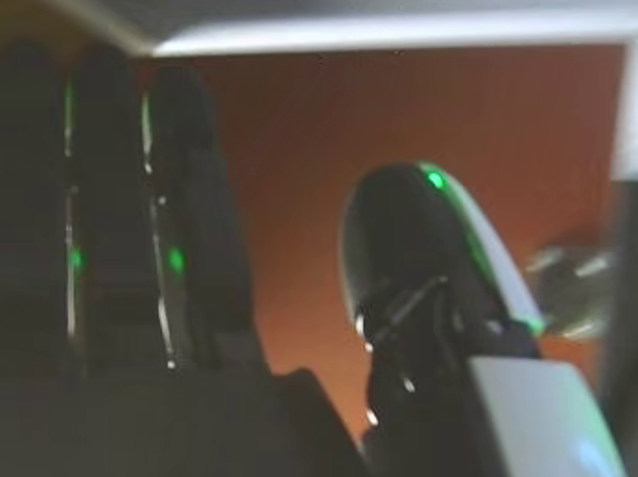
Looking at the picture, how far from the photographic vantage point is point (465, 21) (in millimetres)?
321

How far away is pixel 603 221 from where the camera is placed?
0.966 ft

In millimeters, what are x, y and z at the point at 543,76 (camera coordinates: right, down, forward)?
(104, -75, 299)

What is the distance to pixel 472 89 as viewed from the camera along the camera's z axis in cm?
30.1

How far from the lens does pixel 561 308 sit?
29.2cm

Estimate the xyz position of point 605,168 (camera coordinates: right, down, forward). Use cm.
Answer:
(13.2, -3.2, 29.6)

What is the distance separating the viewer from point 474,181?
11.82 inches

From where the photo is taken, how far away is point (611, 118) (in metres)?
0.297

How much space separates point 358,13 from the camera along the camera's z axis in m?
0.321

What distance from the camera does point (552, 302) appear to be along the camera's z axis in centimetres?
29.3

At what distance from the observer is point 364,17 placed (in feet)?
1.073

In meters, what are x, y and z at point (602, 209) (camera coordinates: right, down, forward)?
(0.131, -0.013, 0.295)
